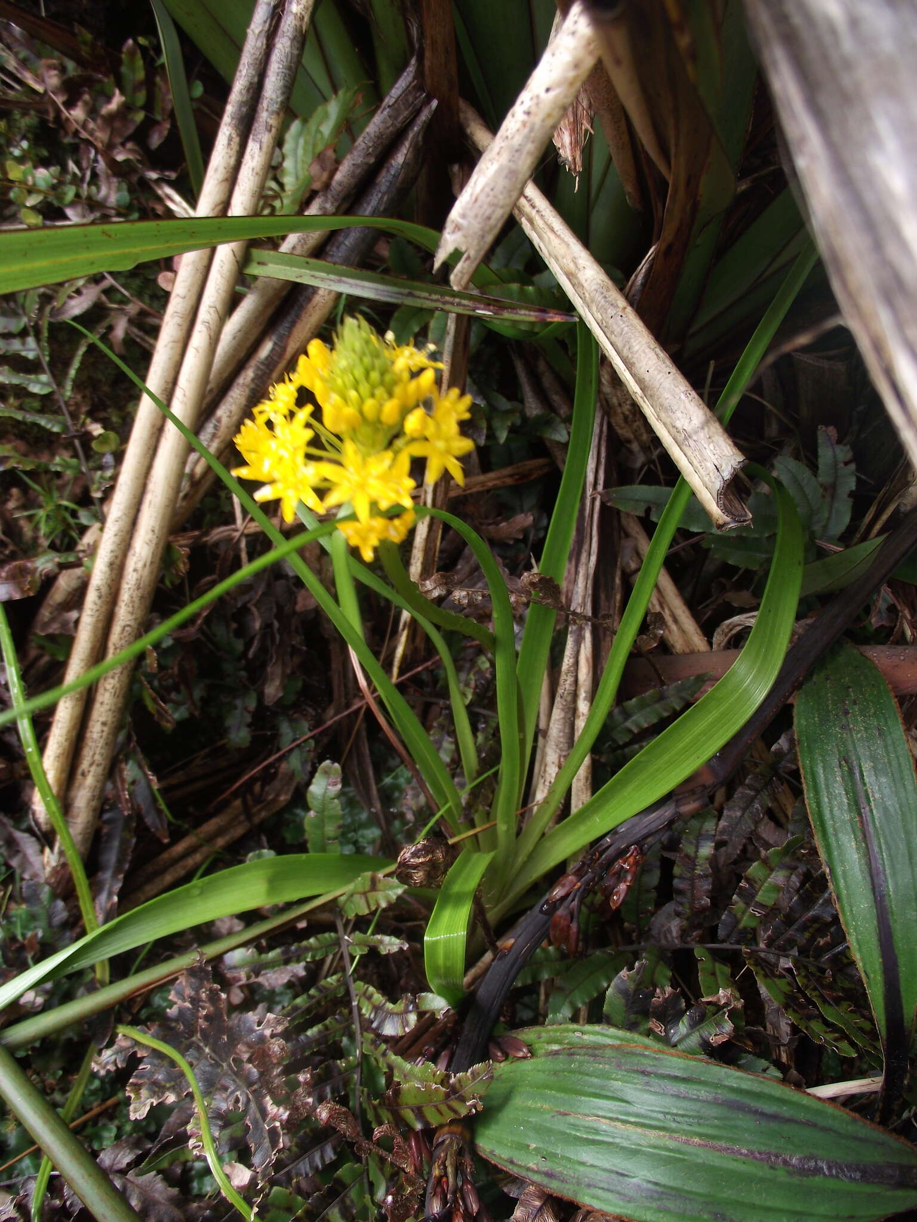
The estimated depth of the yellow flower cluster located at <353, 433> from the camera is 0.135 metres.
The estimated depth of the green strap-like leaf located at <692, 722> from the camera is 0.166 metres.
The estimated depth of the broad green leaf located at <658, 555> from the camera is 0.168 metres.
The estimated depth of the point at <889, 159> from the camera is 0.090 metres.
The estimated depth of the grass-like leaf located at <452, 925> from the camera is 0.160 metres.
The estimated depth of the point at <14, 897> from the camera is 0.200 metres.
